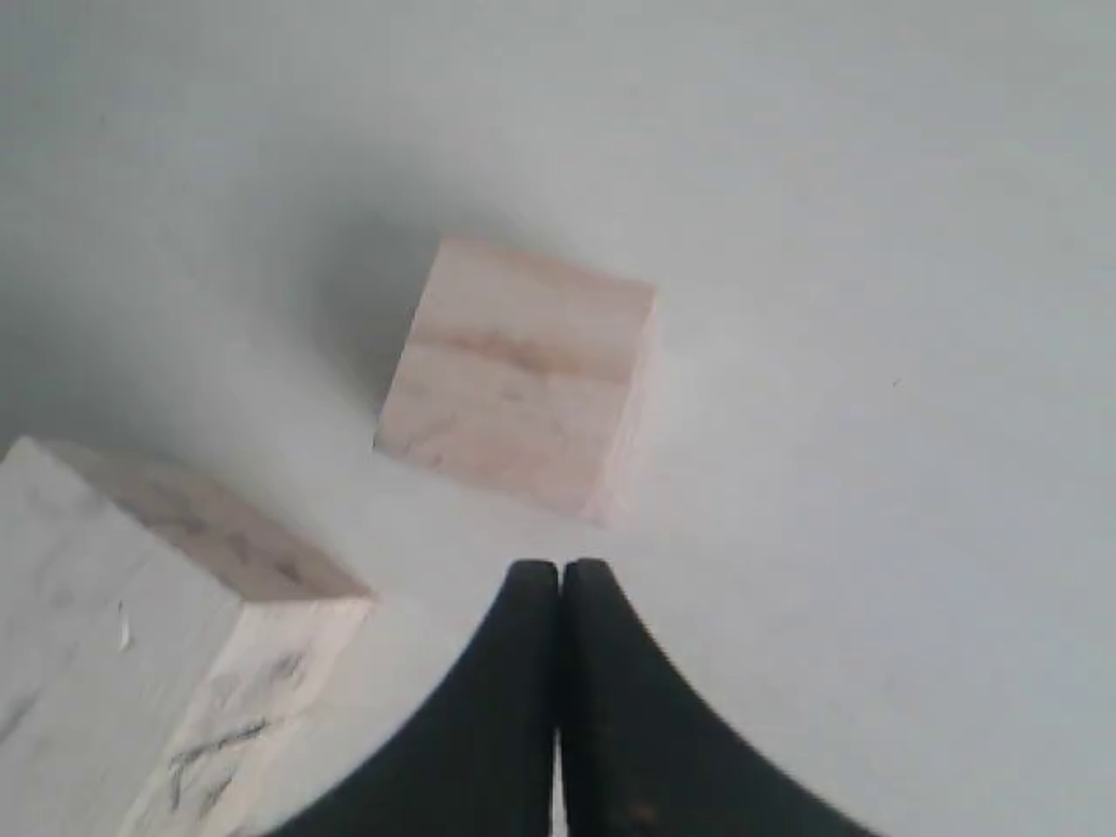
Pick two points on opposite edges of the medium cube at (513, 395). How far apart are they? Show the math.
Actual span ≈ 5.9 cm
Opposite edges: (485, 485), (558, 260)
Apparent span = √((558 - 485)² + (485 - 260)²) = 237 px
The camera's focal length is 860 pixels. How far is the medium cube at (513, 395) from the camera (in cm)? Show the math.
Distance from the camera = focal length × actual span / apparent span = 860 × 5.9 / 237 = 21.4 cm
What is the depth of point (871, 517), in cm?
25.2
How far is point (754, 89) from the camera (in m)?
0.280
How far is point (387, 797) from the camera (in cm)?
6.5
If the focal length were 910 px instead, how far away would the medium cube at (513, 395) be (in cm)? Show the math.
Distance from the camera = focal length × actual span / apparent span = 910 × 5.9 / 237 = 22.7 cm
